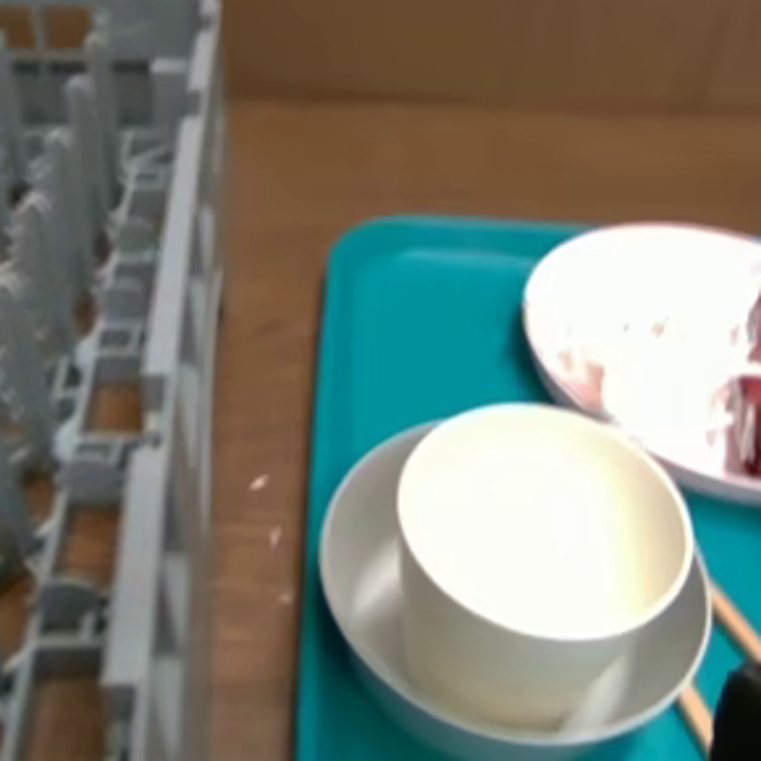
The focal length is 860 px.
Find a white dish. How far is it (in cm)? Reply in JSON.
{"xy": [641, 276], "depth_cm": 44.3}
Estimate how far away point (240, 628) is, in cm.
29.9
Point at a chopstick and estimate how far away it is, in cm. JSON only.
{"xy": [741, 633], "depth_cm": 29.6}
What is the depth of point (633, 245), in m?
0.447
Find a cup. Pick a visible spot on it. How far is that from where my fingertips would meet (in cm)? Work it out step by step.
Where the fingertips would meet: pixel (299, 698), depth ≈ 9.5 cm
Cup: pixel (549, 552), depth ≈ 22.0 cm
Ahead = object depth − fingertip depth = 22.0 − 9.5 = 12.5 cm
Right of the fingertips ≈ 6.3 cm
Down from the fingertips ≈ 0.6 cm
Straight-line distance = √(ahead² + right² + down²) = √(12.5² + 6.3² + 0.6²) = 14.0 cm
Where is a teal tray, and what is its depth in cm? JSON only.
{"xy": [421, 331], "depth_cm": 41.9}
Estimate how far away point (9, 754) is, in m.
0.245
